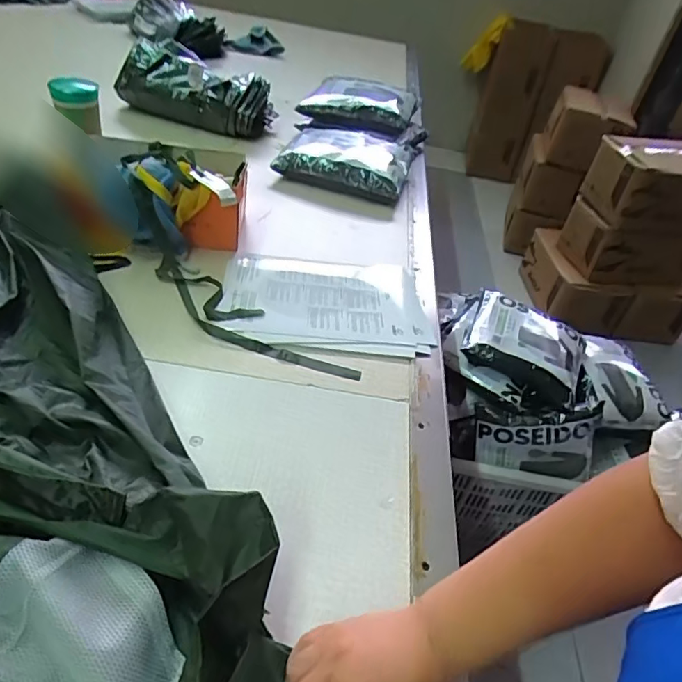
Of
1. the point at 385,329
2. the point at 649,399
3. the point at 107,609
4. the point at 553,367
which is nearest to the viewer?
the point at 107,609

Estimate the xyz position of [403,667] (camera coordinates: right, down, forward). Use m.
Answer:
(0.043, 0.227, 0.366)

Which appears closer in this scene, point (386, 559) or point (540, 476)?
point (386, 559)

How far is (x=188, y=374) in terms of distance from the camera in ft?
2.187

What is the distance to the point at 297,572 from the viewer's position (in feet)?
1.626

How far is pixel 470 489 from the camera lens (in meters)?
1.315

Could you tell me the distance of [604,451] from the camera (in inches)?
54.06

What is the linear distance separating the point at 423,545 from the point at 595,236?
7.916ft

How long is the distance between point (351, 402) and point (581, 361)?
886 mm

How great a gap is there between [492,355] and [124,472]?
876mm

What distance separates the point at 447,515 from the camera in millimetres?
579

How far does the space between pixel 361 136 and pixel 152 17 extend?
3.317 feet

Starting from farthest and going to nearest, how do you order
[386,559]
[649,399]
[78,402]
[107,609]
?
[649,399]
[78,402]
[386,559]
[107,609]

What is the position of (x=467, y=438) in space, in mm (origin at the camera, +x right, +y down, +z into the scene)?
(303, 234, 1262)

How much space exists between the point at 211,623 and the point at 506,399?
0.937 meters

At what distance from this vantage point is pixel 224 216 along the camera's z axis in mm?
838

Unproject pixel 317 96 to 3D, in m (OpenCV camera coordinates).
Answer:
(-0.059, -0.623, 1.342)

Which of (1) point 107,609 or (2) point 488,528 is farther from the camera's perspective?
(2) point 488,528

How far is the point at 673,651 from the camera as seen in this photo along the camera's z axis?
0.696 feet

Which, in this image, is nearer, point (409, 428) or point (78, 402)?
point (78, 402)

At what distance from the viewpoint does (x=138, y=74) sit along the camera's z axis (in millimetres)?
1261

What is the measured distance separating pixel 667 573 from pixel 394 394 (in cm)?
39.1

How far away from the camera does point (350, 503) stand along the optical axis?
0.566m
